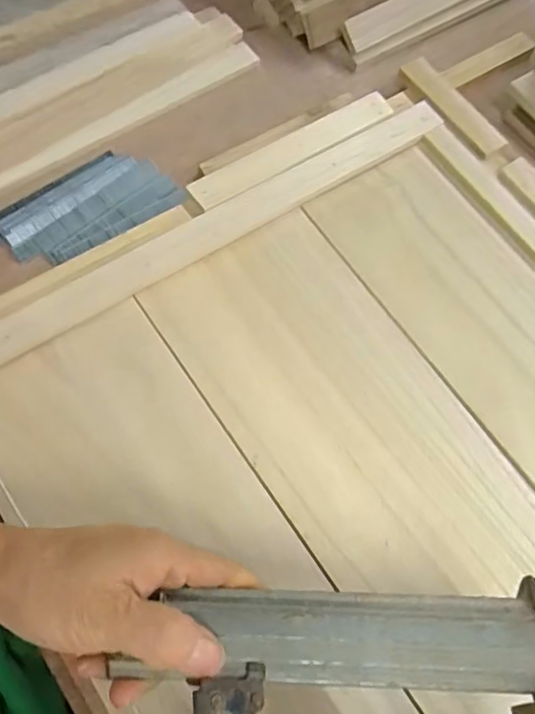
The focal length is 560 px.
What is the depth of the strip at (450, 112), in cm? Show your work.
Opposite edges: (404, 65), (496, 154)
Actual span ≈ 10.7 cm
Span in the image = √((496 - 404)² + (154 - 65)²) = 128 px
Distance from the camera = focal length × actual span / span in the image = 560 × 10.7 / 128 = 46.8 cm
